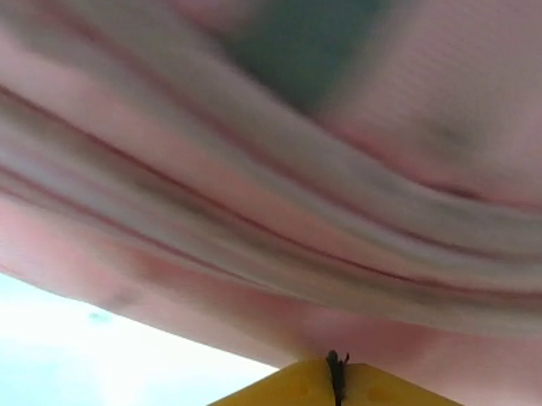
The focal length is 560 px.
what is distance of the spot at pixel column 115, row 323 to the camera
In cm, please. 15.6 cm
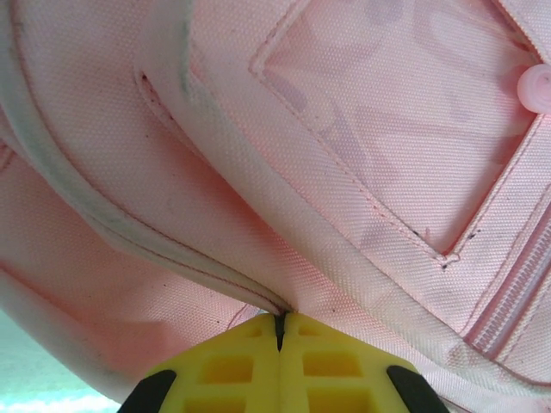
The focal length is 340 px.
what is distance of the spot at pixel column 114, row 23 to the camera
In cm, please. 7.3 cm
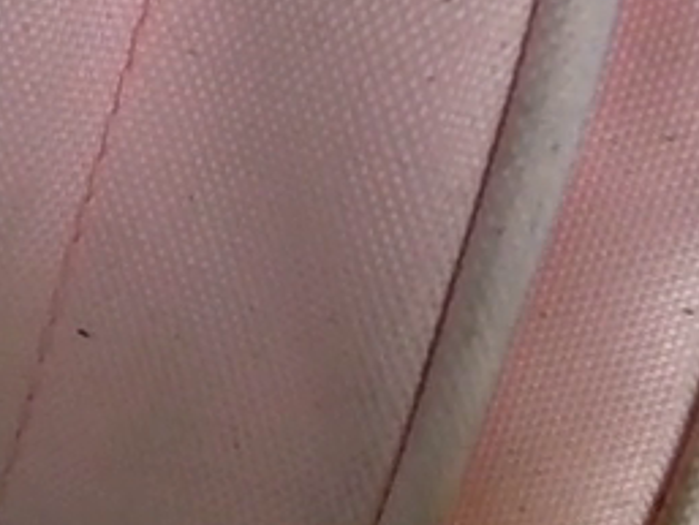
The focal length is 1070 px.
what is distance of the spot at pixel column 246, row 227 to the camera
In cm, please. 9.3 cm
